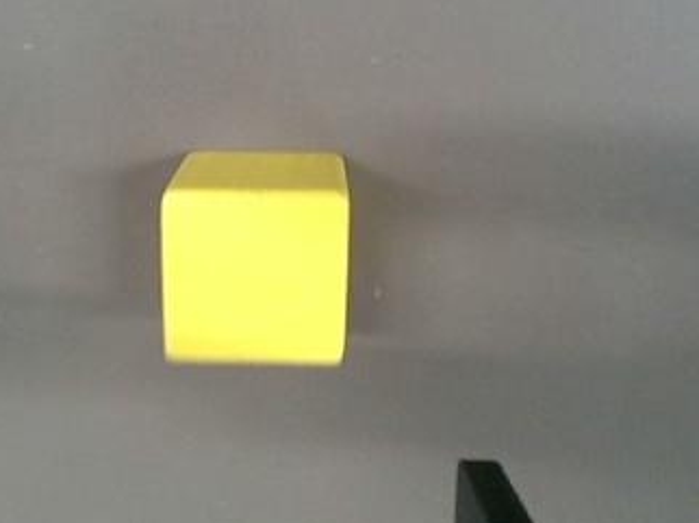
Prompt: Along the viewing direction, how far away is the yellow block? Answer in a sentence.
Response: The yellow block sits about 22.4 cm away.

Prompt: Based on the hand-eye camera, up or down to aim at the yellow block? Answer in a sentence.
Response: Go up to aim at the yellow block.

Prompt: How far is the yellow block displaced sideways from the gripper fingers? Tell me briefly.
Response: Close to 0.7 cm to the right.

